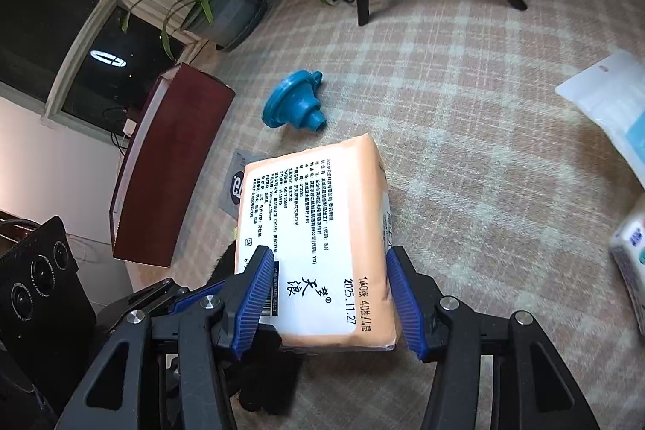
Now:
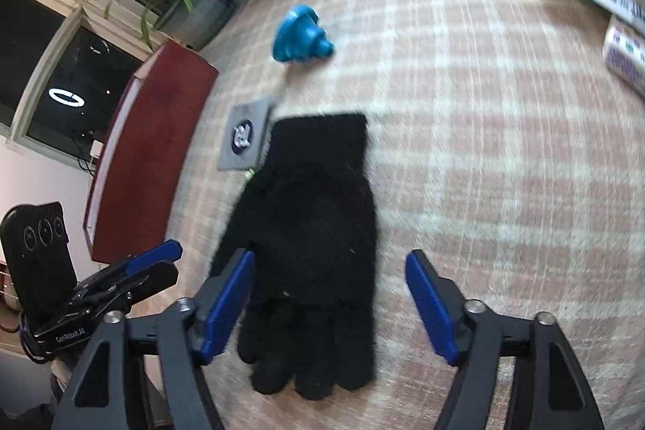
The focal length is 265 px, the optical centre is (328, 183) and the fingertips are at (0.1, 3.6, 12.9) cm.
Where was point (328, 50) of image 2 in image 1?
[319, 125]
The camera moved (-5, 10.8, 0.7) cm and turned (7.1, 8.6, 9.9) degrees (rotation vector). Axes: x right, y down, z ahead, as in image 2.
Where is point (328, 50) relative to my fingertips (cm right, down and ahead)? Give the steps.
Match in image 1: (319, 125)
Lens distortion: too large to triangulate
Depth ≈ 22.7 cm
Right of the camera ≈ 0.0 cm
Down from the camera ≈ -12.5 cm
Offset = (right, down, depth) - fingertips = (0.0, -12.5, 22.7) - (0.1, 3.6, 12.9) = (-0.1, -16.1, 9.8) cm
If I closed now, would that point be between the fingertips? no
